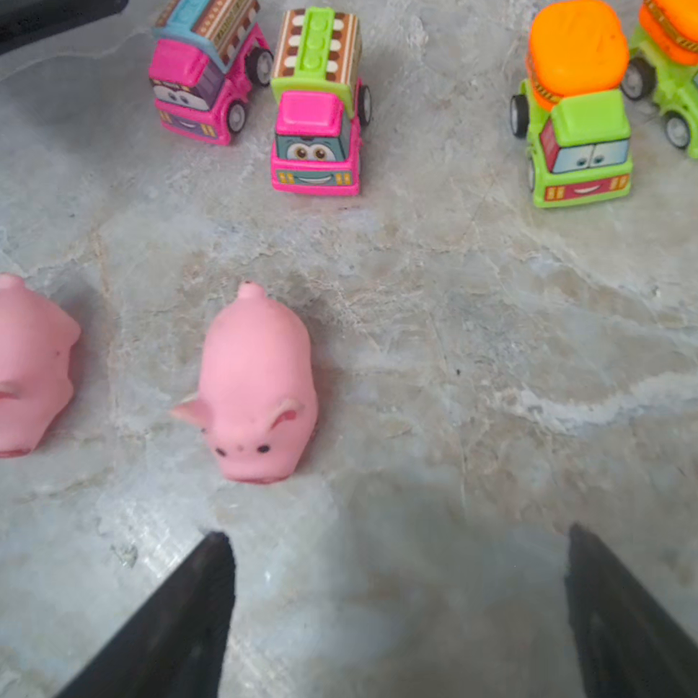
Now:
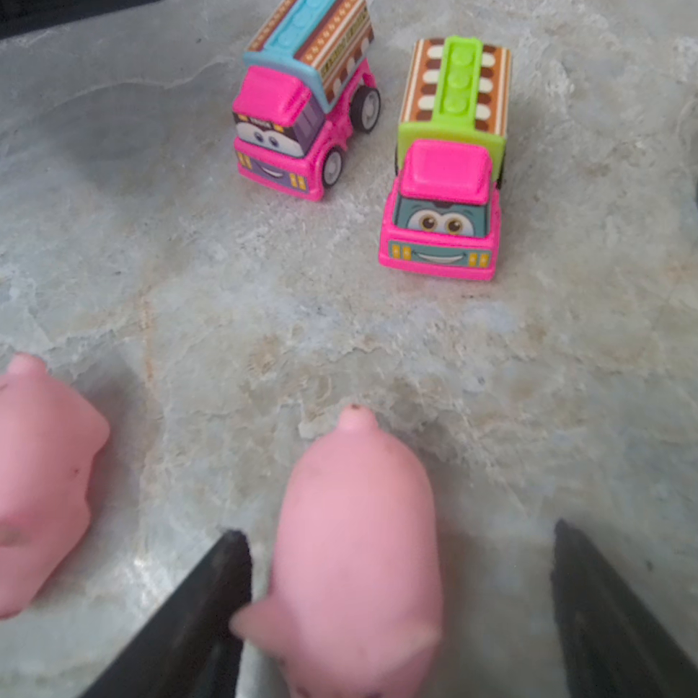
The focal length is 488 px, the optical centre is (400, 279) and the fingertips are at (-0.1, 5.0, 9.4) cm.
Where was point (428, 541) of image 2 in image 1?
[302, 360]
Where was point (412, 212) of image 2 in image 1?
[287, 146]
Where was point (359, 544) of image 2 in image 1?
[250, 362]
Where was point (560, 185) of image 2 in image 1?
[413, 118]
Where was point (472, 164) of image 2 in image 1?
[325, 106]
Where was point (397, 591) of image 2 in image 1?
[276, 386]
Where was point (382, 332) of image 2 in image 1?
[280, 240]
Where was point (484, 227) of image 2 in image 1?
[342, 153]
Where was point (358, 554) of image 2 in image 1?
[249, 368]
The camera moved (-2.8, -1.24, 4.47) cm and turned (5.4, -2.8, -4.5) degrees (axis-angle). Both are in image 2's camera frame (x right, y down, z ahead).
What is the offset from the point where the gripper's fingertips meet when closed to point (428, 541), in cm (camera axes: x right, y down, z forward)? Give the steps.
Match in image 1: (302, 360)
Lens distortion: small
Without the rotation = (302, 360) rotated by (-5.4, 2.8, 4.5) degrees = (317, 400)
Disparity in y = 400 − 541 = -141 px
Pixels from centre = 400 − 279 = 121 px
Depth = (focal length × move down − pixels from centre × move ahead) ÷ disparity = (488 × (-1.24) − 121 × 4.47) ÷ (-141) = (-605.12 − 540.87) ÷ (-141) = -1145.99 ÷ (-141) = 8.1 cm
Right of the camera ≈ 0.5 cm
Down from the camera ≈ 4.1 cm
Offset = (right, down, depth) − fingertips = (0.5, 4.1, 8.1) − (-0.1, 5.0, 9.4) = (0.6, -0.9, -1.3) cm
Between the fingers? maybe
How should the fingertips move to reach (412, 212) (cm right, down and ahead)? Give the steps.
Match in image 1: (287, 146)
Lens distortion: small
Without the rotation = (287, 146) rotated by (-5.4, 2.8, 4.5) degrees = (323, 188)
Disparity in x = 323 − 412 = -89 px
Pixels from centre = 323 − 400 = -77 px
Depth = (focal length × move right − pixels from centre × move ahead) ÷ disparity = (488 × (-2.8) − (-77) × 4.47) ÷ (-89) = (-1366.4 − (-344.19)) ÷ (-89) = -1022.21 ÷ (-89) = 11.5 cm
Right of the camera = (x − centre x) × depth ÷ focal length = (412 − 400) × 11.5 ÷ 488 = 0.3 cm
Down from the camera = (y − centre y) × depth ÷ focal length = (212 − 279) × 11.5 ÷ 488 = -1.6 cm
Offset = (right, down, depth) − fingertips = (0.3, -1.6, 11.5) − (-0.1, 5.0, 9.4) = (0.4, -6.6, 2.1) cm
Between the fingers? no
